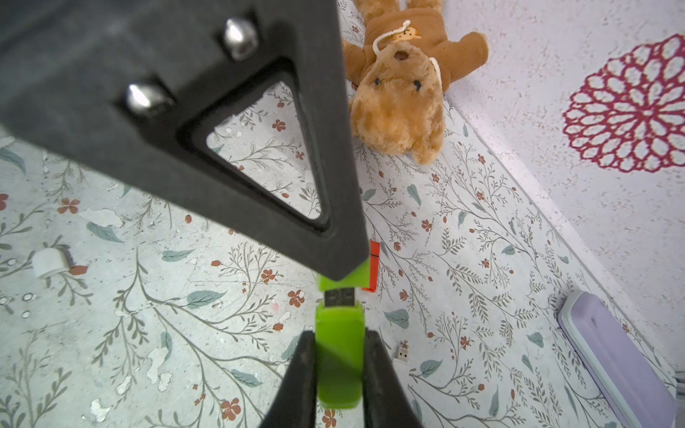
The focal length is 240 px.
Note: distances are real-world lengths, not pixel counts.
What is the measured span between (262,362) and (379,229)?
0.19 m

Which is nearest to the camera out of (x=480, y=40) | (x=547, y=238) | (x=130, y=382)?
(x=130, y=382)

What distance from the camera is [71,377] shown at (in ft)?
0.57

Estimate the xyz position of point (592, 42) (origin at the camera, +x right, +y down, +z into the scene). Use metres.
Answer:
(0.367, -0.226, 0.346)

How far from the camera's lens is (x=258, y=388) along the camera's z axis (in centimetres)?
21.2

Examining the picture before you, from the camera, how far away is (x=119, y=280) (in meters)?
0.20

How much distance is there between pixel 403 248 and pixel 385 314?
0.08 metres

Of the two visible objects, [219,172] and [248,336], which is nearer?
[219,172]

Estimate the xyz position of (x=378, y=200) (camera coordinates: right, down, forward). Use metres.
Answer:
(0.053, -0.011, 0.326)

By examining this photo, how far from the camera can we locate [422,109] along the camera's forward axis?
0.28 m

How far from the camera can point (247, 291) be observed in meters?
0.23

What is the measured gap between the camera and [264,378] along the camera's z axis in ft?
0.71

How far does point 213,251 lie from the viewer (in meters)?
0.23

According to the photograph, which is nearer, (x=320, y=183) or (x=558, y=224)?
(x=320, y=183)

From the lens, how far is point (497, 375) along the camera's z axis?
303 mm

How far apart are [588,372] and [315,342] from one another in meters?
0.51

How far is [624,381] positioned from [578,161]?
0.31 metres

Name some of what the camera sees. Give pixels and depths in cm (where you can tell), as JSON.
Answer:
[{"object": "cover", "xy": [361, 276], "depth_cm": 9.0}, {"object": "bright green usb drive", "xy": [339, 356], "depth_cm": 8.7}, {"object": "white cap", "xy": [49, 264]}]
